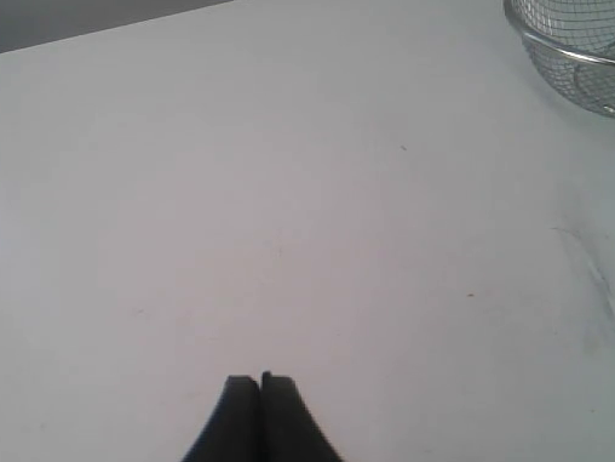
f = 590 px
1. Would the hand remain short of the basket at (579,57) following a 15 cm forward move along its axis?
yes
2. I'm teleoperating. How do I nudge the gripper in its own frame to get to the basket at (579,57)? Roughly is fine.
right: 17 cm; up: 6 cm; forward: 24 cm
